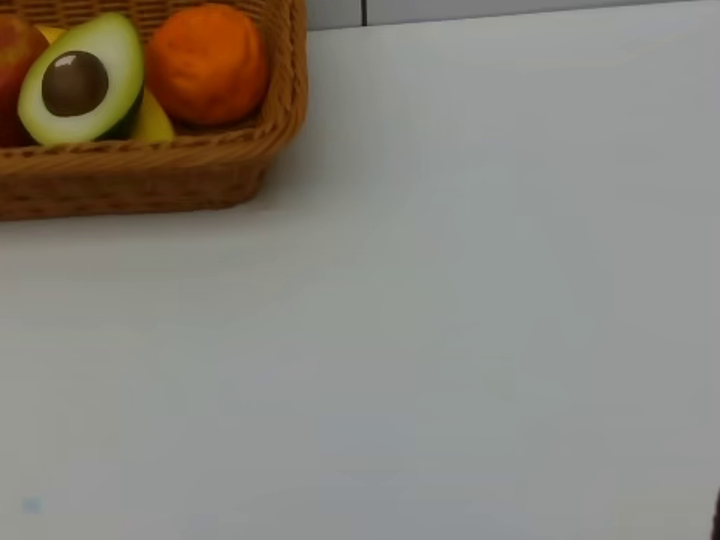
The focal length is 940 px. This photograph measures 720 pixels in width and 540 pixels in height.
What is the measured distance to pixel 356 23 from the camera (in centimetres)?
69.3

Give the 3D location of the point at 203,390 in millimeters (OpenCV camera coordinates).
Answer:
(-78, 60, 466)

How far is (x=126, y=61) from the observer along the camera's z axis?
52.0 centimetres

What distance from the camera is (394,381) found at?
0.47 metres

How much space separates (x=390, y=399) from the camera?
18.21 inches

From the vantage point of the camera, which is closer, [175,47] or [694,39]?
[175,47]

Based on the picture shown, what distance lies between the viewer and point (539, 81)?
0.64 metres

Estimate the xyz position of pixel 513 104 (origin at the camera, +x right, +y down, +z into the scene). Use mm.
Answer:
(100, -108, 625)

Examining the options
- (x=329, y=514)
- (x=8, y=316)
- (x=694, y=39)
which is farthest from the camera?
(x=694, y=39)

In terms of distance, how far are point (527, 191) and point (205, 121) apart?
199 mm

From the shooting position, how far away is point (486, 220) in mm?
550

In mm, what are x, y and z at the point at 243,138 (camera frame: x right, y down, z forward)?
(-62, -70, 503)

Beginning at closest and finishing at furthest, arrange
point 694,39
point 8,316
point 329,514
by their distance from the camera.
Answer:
point 329,514 < point 8,316 < point 694,39

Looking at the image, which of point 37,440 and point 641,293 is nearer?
point 37,440

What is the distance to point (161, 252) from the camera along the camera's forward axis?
533 millimetres

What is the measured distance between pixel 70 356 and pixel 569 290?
265mm

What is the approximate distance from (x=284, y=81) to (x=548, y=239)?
0.17m

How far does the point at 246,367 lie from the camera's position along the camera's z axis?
0.48 meters

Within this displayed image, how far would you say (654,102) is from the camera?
625 millimetres

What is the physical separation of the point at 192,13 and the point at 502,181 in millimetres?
214

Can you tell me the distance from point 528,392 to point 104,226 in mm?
260

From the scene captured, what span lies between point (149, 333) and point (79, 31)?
0.589ft

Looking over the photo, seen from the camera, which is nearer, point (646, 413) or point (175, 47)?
point (646, 413)
